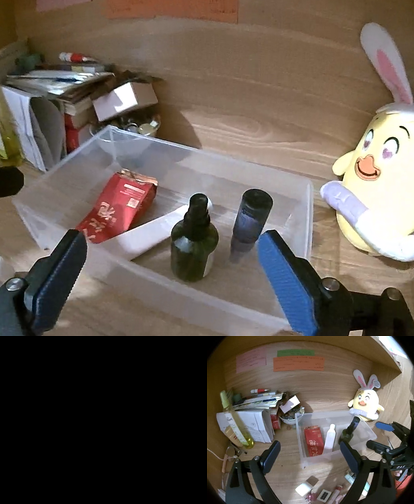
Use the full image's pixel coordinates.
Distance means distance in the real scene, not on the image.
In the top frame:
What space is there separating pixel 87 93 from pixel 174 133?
15.7cm

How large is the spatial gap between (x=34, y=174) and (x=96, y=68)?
0.20m

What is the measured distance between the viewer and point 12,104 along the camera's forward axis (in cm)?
27.1

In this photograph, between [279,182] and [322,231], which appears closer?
[279,182]

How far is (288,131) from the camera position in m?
0.36

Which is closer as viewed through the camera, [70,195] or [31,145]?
[70,195]

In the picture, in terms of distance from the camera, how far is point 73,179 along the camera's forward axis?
0.25 m

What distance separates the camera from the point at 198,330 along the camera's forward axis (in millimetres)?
185

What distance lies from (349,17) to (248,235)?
0.970 feet

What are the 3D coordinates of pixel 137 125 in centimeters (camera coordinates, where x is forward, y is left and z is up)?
(34.2, 10.0, 6.2)

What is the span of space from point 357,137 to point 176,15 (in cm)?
31.7

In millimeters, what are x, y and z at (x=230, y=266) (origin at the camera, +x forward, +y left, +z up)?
(244, -26, -102)

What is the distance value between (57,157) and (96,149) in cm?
10.8

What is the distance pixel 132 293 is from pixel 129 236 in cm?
6.6

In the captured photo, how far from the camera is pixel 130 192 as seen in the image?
0.909 feet

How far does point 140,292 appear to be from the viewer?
183 millimetres

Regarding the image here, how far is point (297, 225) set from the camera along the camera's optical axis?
0.773 ft

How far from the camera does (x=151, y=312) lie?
0.19 meters

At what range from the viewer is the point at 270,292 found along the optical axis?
0.728 ft

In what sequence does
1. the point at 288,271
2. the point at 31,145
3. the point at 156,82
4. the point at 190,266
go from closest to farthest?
the point at 288,271
the point at 190,266
the point at 31,145
the point at 156,82

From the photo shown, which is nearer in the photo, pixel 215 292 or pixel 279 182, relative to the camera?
pixel 215 292

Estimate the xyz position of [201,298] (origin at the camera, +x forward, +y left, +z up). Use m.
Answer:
(0.143, 0.001, -0.084)

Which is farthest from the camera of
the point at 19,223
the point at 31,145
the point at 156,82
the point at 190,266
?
the point at 156,82
